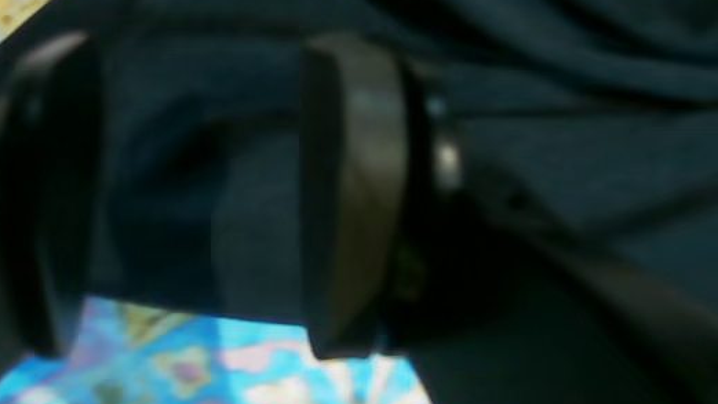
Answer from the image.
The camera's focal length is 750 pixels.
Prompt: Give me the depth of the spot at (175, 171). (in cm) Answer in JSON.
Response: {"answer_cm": 18.6}

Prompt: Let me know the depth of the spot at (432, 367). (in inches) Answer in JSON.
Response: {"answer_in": 4.0}

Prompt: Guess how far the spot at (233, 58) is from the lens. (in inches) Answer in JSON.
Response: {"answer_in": 7.4}

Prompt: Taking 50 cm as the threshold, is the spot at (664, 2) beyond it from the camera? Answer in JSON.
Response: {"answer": false}

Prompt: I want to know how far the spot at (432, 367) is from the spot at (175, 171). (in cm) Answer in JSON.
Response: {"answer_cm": 10.6}

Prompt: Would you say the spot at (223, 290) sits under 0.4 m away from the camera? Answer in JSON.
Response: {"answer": true}

